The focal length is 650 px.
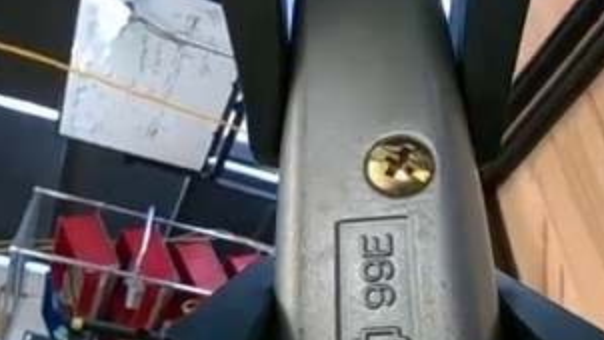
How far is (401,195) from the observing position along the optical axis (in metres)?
0.09

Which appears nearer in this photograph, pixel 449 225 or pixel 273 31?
pixel 449 225

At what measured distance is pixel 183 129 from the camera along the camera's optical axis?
143.38 inches

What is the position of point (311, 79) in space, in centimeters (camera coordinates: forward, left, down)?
(10.6, -0.1, -1.5)

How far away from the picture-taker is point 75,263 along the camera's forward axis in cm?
356.8

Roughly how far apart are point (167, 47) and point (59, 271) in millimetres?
1418

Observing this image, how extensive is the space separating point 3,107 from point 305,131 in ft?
12.51

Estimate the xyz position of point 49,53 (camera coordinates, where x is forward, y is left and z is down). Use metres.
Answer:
(3.359, 1.304, -0.602)

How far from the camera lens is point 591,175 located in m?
0.55

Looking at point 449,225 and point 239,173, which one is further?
point 239,173

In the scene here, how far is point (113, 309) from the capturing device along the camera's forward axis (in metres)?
3.67

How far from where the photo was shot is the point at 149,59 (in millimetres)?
3393

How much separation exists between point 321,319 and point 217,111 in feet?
11.62

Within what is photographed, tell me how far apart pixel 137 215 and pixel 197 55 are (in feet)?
3.72

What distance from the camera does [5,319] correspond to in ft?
12.12

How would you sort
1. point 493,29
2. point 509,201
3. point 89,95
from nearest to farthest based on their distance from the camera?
1. point 493,29
2. point 509,201
3. point 89,95

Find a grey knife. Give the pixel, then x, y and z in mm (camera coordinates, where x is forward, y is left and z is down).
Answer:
[383,315], at (80, -10, 18)

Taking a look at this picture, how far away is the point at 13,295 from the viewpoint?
3686mm
